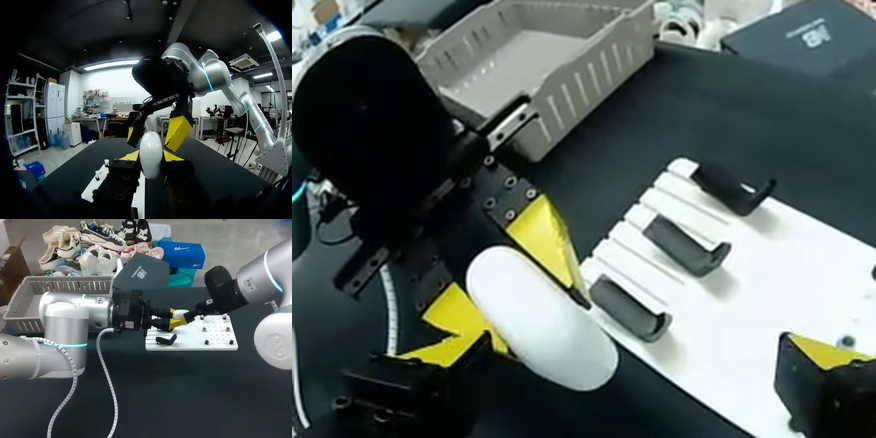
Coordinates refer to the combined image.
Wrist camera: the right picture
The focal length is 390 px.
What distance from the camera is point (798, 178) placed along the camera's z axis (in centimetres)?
29.0

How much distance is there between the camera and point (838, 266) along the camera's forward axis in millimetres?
229

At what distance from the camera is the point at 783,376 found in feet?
0.301

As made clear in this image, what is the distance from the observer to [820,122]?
1.024 ft

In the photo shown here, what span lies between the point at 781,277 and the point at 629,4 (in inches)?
14.73

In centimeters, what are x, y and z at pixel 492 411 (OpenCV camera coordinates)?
(-7.6, 15.1, 27.4)

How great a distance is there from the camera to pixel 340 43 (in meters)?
0.128

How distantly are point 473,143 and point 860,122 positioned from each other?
1.130 ft

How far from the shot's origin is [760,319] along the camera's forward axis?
0.767 feet

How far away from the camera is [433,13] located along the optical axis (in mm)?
1055

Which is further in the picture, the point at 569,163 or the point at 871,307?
the point at 569,163

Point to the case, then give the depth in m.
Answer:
(541, 319), 0.101 m

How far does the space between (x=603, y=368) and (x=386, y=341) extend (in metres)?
0.333

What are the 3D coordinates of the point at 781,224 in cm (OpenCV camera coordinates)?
(14.9, 0.6, 26.5)

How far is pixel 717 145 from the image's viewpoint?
34.1cm

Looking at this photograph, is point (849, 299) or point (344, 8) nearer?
point (849, 299)

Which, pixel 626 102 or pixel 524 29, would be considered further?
pixel 524 29

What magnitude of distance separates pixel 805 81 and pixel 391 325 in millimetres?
492
